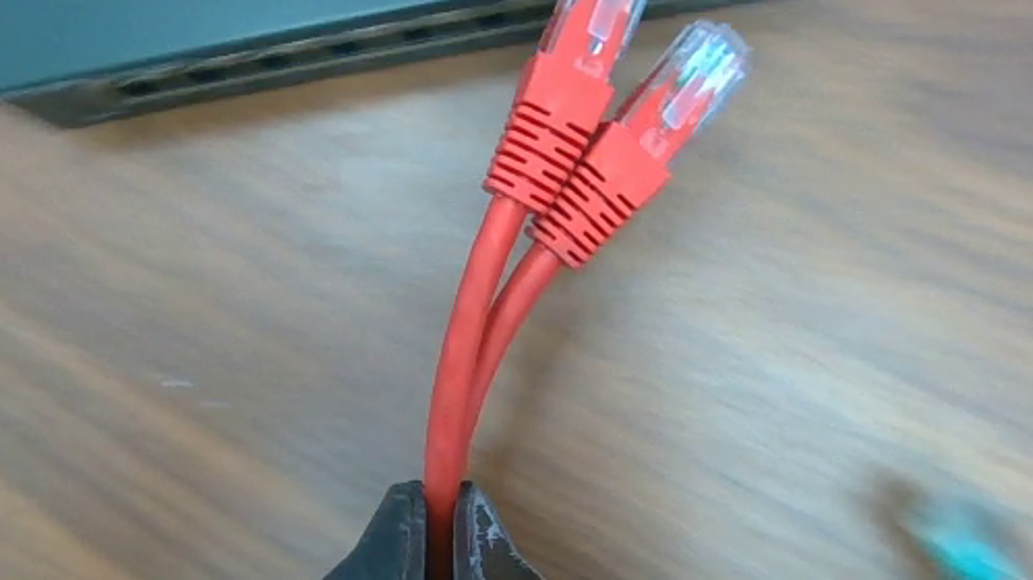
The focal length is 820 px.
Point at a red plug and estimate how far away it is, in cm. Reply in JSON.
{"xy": [692, 81], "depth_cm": 12.1}
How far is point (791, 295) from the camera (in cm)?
15.8
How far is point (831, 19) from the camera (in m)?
0.154
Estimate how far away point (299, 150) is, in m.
0.171
